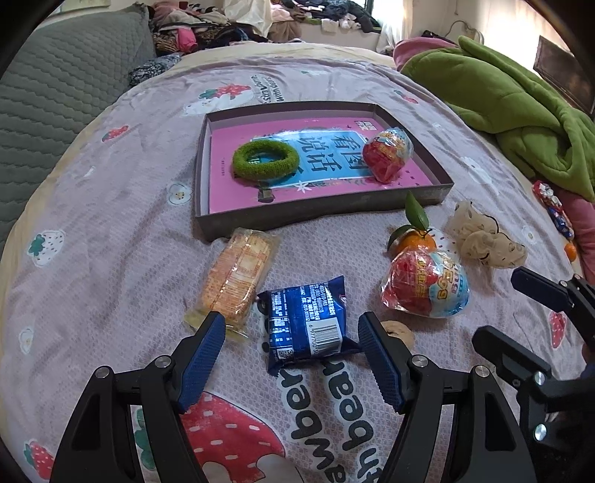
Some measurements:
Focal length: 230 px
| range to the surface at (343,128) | 326 millimeters |
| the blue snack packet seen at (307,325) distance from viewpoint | 150 millimeters |
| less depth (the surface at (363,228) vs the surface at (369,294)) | the surface at (369,294) |
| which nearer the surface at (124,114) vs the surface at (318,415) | the surface at (318,415) |
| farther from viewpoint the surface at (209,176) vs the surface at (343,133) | the surface at (343,133) |
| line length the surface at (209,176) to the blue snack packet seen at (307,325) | 208 millimeters |
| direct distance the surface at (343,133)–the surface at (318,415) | 360 millimeters |
